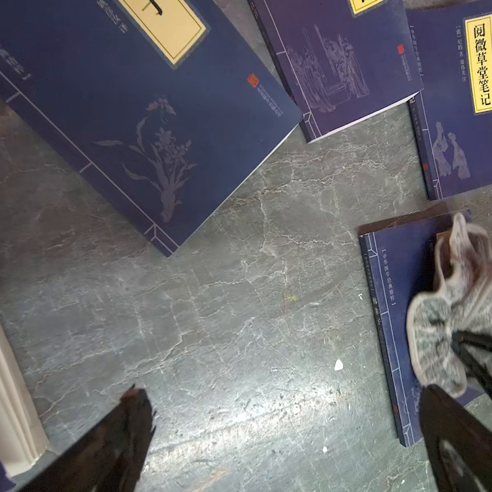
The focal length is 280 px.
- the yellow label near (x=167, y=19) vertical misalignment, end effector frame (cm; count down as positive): -13
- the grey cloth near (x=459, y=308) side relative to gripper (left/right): right
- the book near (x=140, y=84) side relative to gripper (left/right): left
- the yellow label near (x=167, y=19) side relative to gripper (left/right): left
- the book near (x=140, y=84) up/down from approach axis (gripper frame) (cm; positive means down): -9
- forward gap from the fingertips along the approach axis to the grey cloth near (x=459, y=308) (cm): 13
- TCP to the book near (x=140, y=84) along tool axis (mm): 138
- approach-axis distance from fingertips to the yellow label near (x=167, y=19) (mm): 153
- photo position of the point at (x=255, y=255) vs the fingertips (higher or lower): higher
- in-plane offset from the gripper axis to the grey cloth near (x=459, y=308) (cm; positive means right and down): 15, 7
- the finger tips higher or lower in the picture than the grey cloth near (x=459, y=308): lower
